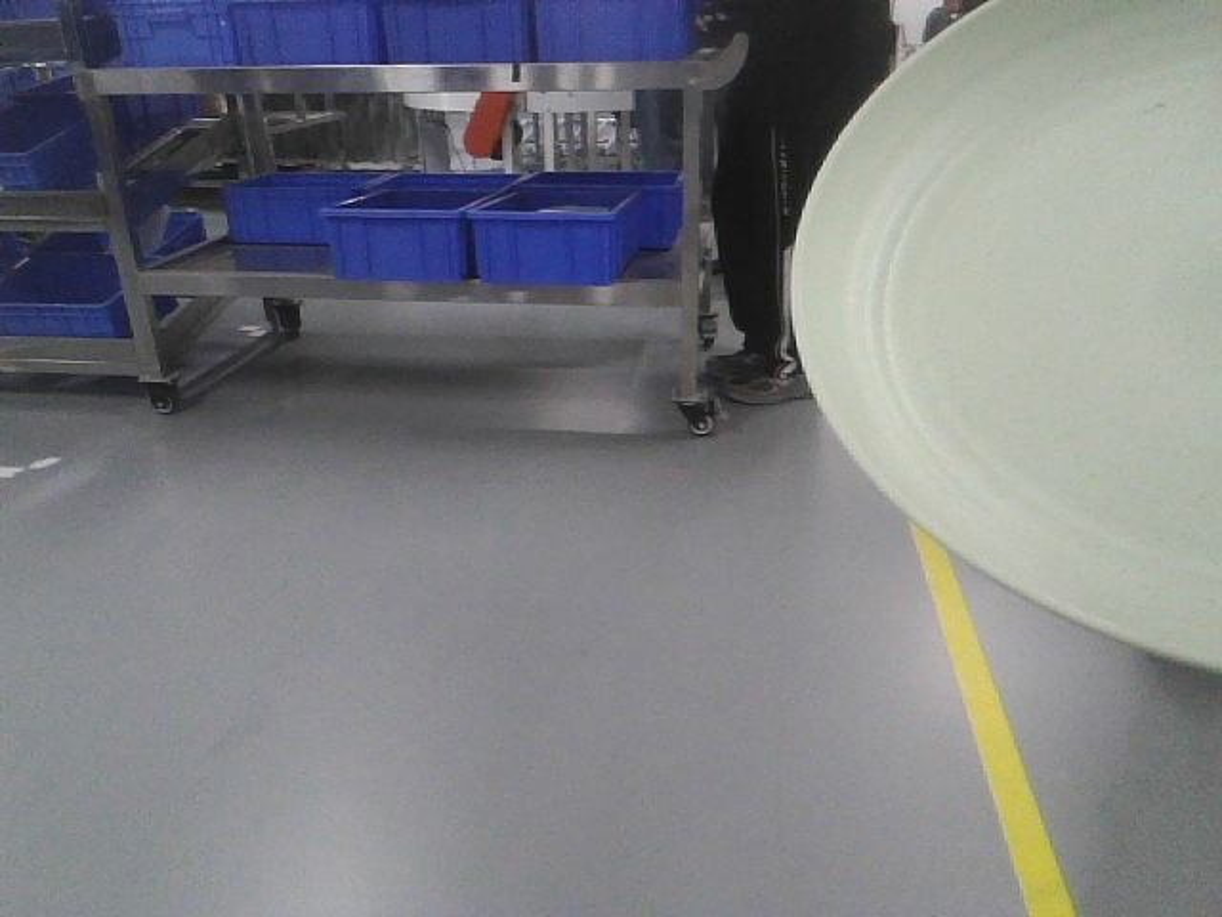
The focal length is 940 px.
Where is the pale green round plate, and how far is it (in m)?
(1009, 264), 0.269 m
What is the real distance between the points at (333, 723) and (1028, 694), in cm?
106.8
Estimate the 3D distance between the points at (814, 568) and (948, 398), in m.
1.570
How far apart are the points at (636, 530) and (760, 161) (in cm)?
96.6
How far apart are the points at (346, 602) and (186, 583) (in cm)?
32.2
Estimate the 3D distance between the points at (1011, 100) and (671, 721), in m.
1.239
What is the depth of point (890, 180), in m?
0.292
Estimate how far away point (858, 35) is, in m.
2.179
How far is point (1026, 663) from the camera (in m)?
1.494
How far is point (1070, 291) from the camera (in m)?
0.256
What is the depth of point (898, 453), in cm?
24.3
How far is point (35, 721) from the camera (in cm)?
147.5
